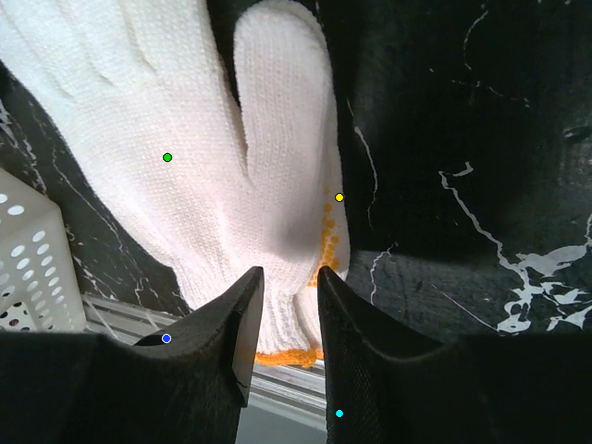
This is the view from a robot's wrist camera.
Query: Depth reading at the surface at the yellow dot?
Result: Looks like 13.7 cm.
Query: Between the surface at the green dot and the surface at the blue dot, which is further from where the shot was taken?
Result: The surface at the green dot.
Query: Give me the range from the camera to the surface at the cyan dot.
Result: The camera is 7.8 cm from the surface at the cyan dot.
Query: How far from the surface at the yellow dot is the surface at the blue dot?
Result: My estimate is 8.3 cm.
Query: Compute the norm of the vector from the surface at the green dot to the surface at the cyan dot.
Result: approx 12.0 cm
